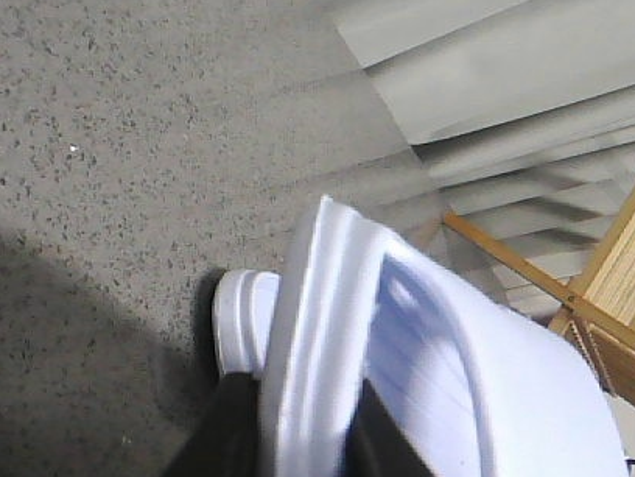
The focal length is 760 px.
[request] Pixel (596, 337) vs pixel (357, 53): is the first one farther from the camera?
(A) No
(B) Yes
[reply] B
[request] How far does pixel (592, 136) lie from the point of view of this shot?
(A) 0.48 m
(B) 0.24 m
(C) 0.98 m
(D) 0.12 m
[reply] C
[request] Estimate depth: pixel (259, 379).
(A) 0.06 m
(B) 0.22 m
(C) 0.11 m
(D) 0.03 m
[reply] C
